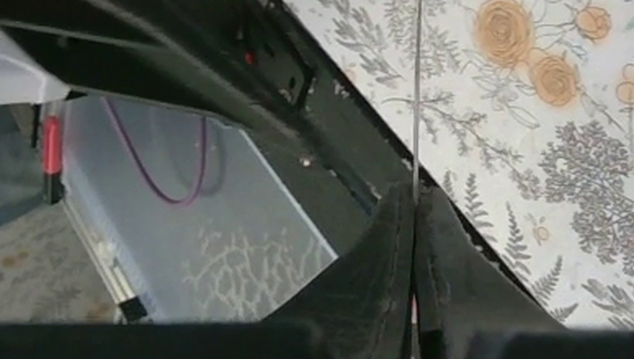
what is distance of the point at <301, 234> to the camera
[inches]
roughly 23.1 in
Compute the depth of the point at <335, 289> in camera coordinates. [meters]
roughly 0.088 m
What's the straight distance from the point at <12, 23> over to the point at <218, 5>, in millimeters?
roughly 398 mm
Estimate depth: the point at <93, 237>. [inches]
roughly 39.3 in
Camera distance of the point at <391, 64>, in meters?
roughly 0.451 m
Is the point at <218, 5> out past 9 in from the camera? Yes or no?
yes
